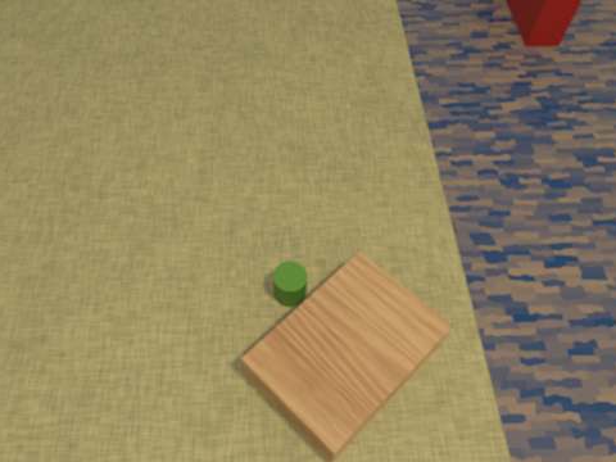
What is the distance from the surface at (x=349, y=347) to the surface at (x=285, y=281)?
7.4 centimetres
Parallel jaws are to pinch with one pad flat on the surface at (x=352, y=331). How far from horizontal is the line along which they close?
90°
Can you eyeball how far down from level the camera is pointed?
56°
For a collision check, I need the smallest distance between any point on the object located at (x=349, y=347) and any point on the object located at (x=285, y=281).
1.1 centimetres
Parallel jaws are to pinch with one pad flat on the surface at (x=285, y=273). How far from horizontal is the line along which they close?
90°
